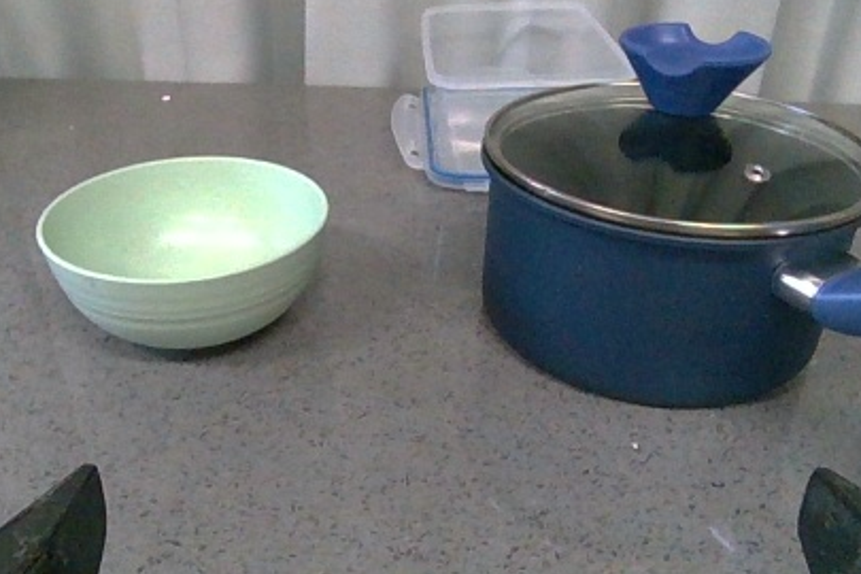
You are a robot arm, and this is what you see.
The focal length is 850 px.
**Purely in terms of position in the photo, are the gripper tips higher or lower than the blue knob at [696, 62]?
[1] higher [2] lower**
2

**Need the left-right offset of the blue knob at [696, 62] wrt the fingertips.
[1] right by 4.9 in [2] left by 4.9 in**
1

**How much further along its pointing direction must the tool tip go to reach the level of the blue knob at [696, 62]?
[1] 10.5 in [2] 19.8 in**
1

